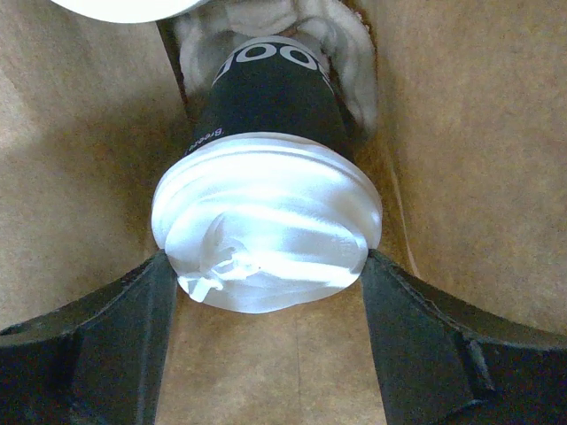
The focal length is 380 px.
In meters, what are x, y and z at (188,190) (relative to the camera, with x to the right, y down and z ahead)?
(-0.032, -0.007, 0.128)

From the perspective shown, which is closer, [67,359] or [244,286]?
[67,359]

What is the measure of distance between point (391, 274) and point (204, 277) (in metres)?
0.068

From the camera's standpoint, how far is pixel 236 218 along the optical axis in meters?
0.127

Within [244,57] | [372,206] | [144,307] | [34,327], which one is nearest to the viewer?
[34,327]

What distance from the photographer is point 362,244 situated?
0.137 metres

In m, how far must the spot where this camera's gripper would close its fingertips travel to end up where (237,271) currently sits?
0.015

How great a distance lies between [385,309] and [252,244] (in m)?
0.048

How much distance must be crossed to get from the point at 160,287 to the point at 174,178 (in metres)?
0.036

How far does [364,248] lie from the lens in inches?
5.43

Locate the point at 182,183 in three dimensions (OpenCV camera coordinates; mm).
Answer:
(-34, -10, 128)

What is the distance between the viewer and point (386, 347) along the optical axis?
0.115m

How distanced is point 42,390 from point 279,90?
0.135 metres

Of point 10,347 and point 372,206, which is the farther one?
point 372,206

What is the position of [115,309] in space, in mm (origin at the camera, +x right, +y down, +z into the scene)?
(-39, 23, 88)

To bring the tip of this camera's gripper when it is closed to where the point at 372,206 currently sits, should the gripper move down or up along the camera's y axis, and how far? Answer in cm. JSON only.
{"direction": "up", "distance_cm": 1.9}

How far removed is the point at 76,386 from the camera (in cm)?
6.9

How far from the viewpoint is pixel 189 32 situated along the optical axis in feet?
0.729

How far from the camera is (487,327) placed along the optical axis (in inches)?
2.95

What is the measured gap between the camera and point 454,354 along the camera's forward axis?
7.4cm

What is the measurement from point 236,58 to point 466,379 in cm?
17.5

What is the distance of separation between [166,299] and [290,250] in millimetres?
45

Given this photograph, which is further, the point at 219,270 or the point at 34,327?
the point at 219,270

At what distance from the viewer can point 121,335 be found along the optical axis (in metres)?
0.090

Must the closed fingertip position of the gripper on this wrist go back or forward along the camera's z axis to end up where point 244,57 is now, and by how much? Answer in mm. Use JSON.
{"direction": "forward", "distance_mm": 42}

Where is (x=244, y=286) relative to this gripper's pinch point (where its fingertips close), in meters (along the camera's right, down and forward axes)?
(-0.010, 0.011, -0.002)

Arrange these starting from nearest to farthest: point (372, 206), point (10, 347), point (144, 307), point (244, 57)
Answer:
point (10, 347)
point (144, 307)
point (372, 206)
point (244, 57)
